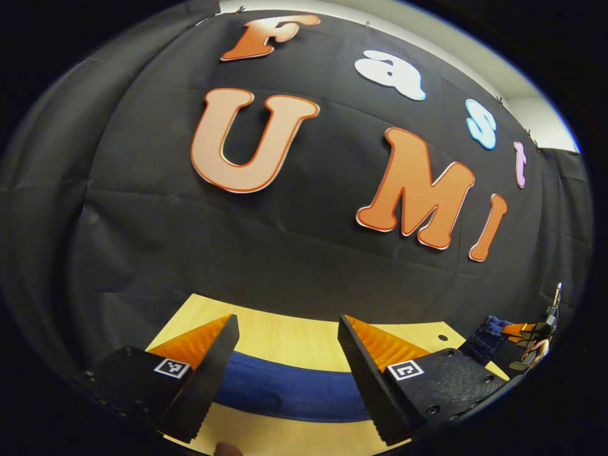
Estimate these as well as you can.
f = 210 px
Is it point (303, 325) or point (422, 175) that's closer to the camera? point (422, 175)
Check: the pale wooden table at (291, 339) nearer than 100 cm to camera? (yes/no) yes
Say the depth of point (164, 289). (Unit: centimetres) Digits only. 51.0
